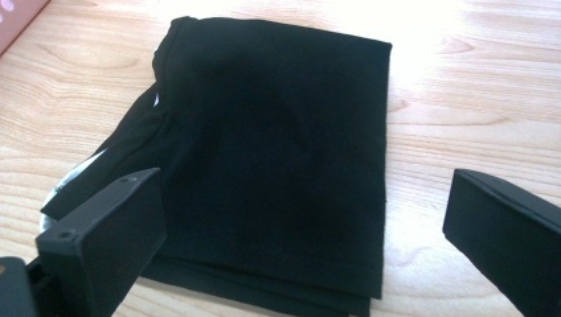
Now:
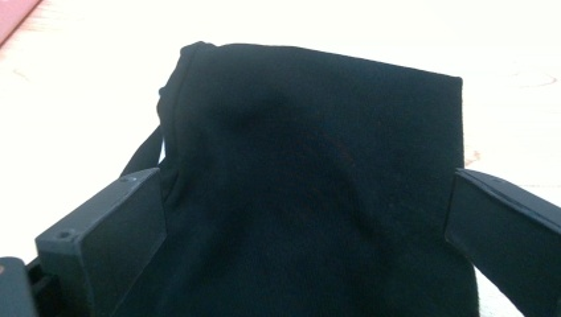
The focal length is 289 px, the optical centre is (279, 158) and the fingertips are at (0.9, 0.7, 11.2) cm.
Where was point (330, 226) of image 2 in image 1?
[279, 146]
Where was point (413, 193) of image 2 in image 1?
[343, 124]
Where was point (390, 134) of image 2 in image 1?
[329, 81]
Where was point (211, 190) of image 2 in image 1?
[191, 120]
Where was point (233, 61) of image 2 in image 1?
[211, 30]
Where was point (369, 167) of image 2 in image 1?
[311, 104]
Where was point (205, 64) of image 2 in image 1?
[189, 32]
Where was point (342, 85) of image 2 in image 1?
[293, 45]
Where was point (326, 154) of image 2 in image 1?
[278, 95]
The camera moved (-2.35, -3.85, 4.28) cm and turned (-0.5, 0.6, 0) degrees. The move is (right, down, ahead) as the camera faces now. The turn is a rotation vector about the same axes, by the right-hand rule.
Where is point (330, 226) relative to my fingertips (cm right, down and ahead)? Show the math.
In image 1: (279, 146)
Lens distortion: small
With the camera's turn undone = (279, 146) rotated by (0.5, -0.6, 0) degrees = (276, 143)
Disparity in y = 143 - 226 = -83 px
Pixels from centre = 143 - 158 = -15 px
Depth = (focal length * move down - pixels from centre * move ahead) / disparity = (289 * (-3.85) - (-15) * 4.28) / (-83) = (-1112.65 - (-64.2)) / (-83) = -1048.45 / (-83) = 12.6 cm
Right of the camera = (x - centre x) * depth / focal length = (330 - 279) * 12.6 / 289 = 2.2 cm
Down from the camera = (y - centre y) * depth / focal length = (226 - 158) * 12.6 / 289 = 3.0 cm
Offset = (right, down, depth) - fingertips = (2.2, 3.0, 12.6) - (0.9, 0.7, 11.2) = (1.3, 2.3, 1.4) cm
Would the fingertips close on that exact spot? no
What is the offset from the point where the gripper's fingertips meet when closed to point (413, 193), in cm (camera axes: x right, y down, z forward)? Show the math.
In image 1: (343, 124)
Lens distortion: small
With the camera's turn undone = (343, 124) rotated by (0.5, -0.6, 0) degrees = (340, 122)
Disparity in x = 340 - 413 = -73 px
Pixels from centre = 340 - 279 = 61 px
Depth = (focal length * move right - pixels from centre * move ahead) / disparity = (289 * (-2.35) - 61 * 4.28) / (-73) = (-679.15 - 261.08) / (-73) = -940.23 / (-73) = 12.9 cm
Right of the camera = (x - centre x) * depth / focal length = (413 - 279) * 12.9 / 289 = 6.0 cm
Down from the camera = (y - centre y) * depth / focal length = (193 - 158) * 12.9 / 289 = 1.6 cm
Offset = (right, down, depth) - fingertips = (6.0, 1.6, 12.9) - (0.9, 0.7, 11.2) = (5.1, 0.9, 1.7) cm
Would the fingertips close on that exact spot? no
